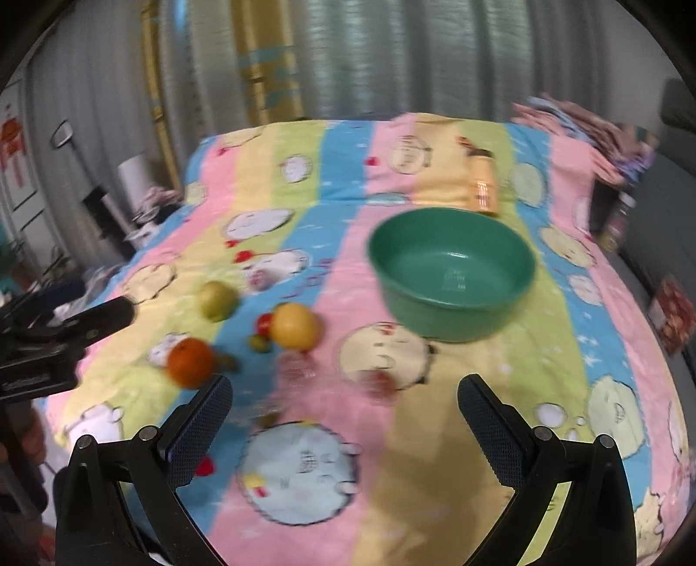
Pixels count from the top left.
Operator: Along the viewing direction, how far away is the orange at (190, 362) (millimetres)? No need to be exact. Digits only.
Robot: 254
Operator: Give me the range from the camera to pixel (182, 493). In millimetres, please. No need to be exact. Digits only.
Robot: 172
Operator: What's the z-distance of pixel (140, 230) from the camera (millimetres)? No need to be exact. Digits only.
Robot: 685
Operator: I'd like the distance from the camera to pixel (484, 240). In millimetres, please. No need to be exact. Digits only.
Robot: 341
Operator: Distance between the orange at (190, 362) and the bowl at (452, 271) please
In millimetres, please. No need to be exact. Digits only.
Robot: 363
